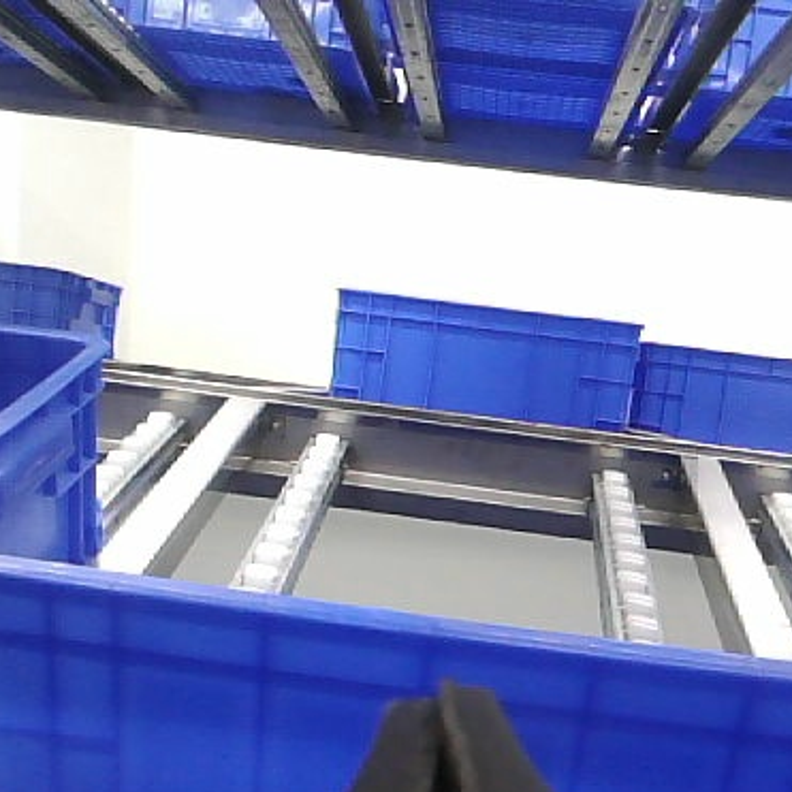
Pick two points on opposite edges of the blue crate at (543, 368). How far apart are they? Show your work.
Actual size: about 36.2 cm
Edges: (338, 343), (631, 378)
Size in pixels = sqrt((631 - 338)^2 + (378 - 343)^2) = 295 px
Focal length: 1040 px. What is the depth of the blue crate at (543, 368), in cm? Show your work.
Depth = focal length * actual size / size in pixels = 1040 * 36.2 / 295 = 127.6 cm
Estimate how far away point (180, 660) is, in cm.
43.4
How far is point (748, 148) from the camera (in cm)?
158.5
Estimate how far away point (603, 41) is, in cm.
124.1
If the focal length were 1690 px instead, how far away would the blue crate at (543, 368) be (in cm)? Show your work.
Depth = focal length * actual size / size in pixels = 1690 * 36.2 / 295 = 207.4 cm
